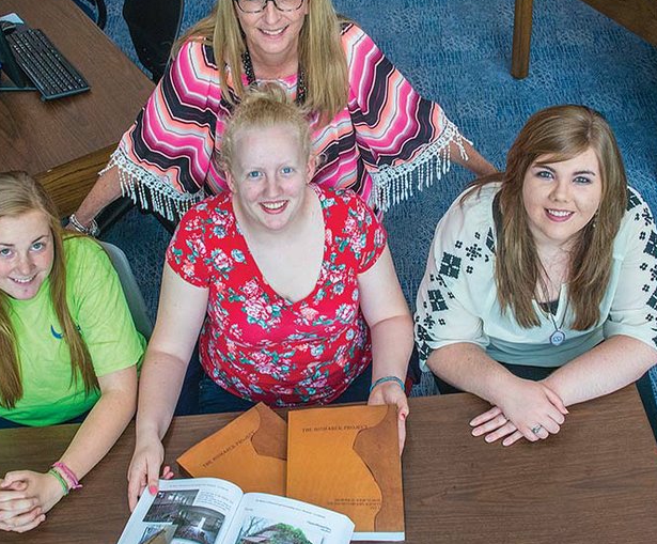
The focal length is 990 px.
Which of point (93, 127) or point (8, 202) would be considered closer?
point (8, 202)

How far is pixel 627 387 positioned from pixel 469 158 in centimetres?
81

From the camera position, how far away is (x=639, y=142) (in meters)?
3.55

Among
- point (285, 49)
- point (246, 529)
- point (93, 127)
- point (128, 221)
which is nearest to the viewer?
point (246, 529)

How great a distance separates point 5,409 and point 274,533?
2.73ft

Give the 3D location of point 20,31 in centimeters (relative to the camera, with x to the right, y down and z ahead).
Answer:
(-96, -75, 308)

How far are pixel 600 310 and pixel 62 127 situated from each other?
60.6 inches

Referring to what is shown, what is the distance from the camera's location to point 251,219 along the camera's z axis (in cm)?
198

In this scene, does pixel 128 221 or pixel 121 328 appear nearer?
pixel 121 328

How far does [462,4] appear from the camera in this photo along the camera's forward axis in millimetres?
4282

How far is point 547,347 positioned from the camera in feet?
7.14

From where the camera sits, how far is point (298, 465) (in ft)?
5.67

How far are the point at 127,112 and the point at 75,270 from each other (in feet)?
2.78

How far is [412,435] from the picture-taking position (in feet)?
5.89

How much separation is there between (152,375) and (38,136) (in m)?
1.04

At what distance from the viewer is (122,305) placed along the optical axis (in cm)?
206

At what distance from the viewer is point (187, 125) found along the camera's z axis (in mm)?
2397

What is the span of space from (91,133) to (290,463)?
134 cm

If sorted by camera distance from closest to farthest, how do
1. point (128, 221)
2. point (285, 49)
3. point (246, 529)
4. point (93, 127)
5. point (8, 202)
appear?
1. point (246, 529)
2. point (8, 202)
3. point (285, 49)
4. point (93, 127)
5. point (128, 221)

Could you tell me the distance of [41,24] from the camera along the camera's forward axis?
10.3 ft

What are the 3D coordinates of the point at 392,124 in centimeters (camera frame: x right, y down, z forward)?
(16, -36, 243)

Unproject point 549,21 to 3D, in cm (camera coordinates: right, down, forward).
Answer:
(92, -104, 416)

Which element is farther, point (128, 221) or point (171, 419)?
point (128, 221)
